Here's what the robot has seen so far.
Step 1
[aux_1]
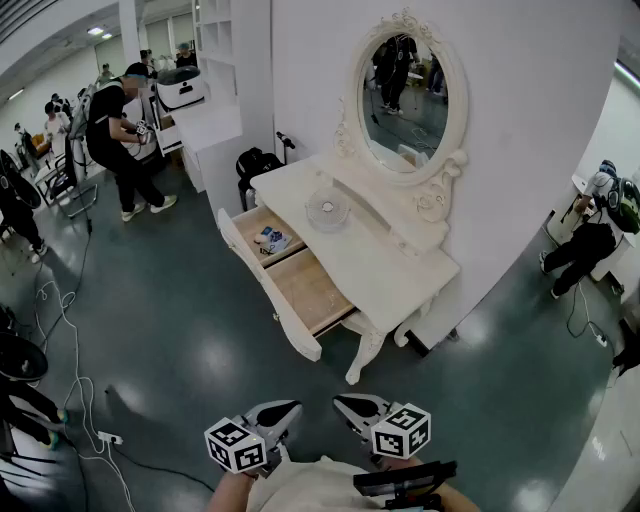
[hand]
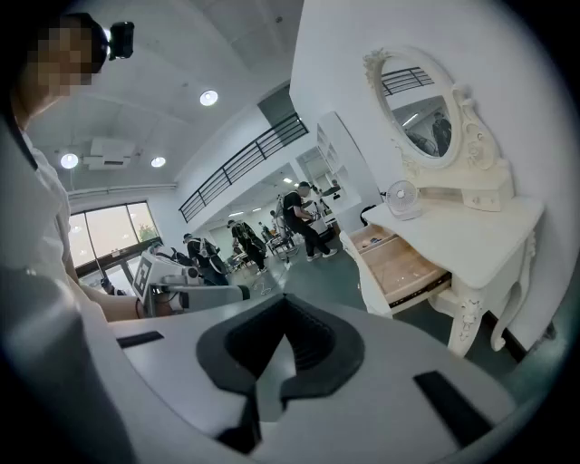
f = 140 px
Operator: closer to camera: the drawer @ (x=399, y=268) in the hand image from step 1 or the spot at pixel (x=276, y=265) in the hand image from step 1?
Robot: the drawer @ (x=399, y=268) in the hand image from step 1
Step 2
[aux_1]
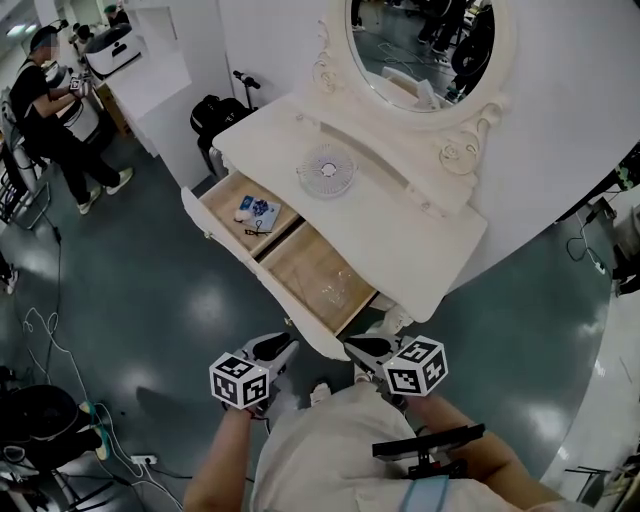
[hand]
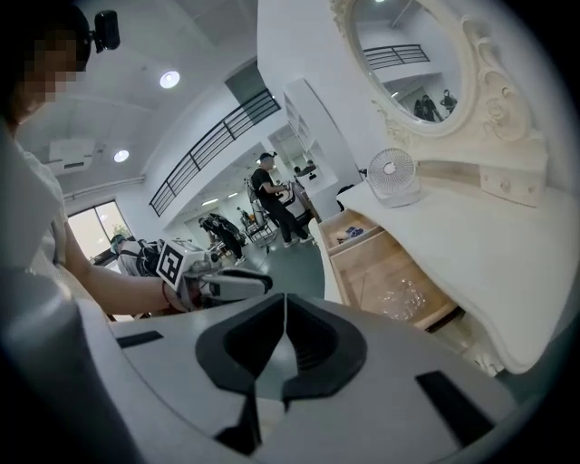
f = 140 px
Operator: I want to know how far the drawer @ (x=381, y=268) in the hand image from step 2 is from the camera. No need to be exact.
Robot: 0.4 meters
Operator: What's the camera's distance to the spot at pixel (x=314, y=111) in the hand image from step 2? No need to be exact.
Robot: 1.1 meters
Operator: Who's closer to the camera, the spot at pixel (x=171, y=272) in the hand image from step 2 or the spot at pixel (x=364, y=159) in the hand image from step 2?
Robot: the spot at pixel (x=171, y=272) in the hand image from step 2
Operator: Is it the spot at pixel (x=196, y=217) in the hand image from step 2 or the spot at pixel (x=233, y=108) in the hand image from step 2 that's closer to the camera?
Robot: the spot at pixel (x=233, y=108) in the hand image from step 2
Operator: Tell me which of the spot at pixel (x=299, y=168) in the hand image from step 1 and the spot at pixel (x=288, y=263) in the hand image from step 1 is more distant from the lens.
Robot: the spot at pixel (x=299, y=168) in the hand image from step 1
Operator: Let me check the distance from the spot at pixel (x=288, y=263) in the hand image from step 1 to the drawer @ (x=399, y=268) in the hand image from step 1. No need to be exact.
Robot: 2.9 meters
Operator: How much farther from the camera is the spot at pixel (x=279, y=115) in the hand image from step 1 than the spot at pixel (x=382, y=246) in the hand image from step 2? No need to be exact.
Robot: 3.4 meters
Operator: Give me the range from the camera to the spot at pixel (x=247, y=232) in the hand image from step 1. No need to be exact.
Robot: 3.2 meters
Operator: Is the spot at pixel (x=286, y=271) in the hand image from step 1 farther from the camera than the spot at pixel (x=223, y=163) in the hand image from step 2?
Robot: no
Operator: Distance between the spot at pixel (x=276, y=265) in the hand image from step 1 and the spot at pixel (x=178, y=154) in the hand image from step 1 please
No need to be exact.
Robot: 5.9 meters
